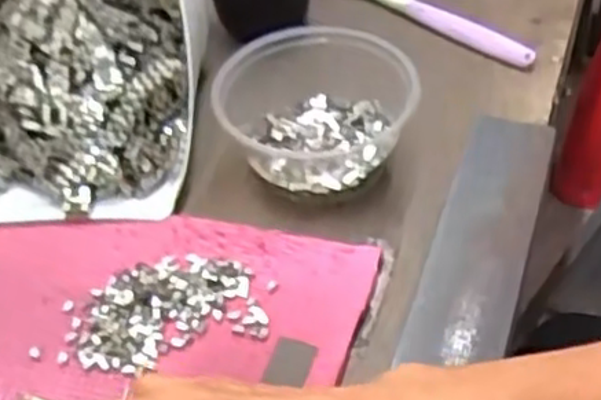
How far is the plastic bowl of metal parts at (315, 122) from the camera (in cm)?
47.9
